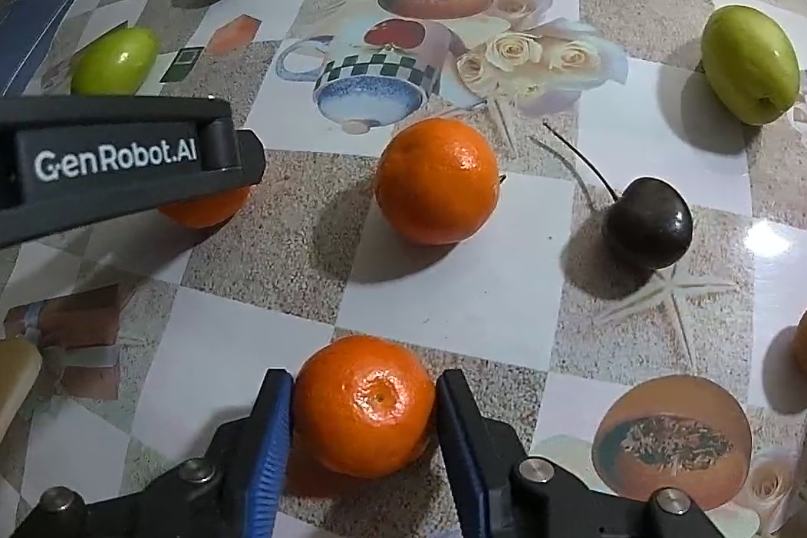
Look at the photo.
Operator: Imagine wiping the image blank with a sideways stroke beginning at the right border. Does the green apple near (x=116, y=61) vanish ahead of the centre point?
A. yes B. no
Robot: B. no
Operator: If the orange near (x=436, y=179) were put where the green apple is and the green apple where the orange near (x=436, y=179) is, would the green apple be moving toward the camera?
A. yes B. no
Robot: A. yes
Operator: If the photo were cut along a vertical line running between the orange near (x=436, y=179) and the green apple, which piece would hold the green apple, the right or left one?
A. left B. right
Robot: A. left
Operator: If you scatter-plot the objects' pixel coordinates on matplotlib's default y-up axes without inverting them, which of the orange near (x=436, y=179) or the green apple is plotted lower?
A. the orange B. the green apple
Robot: B. the green apple
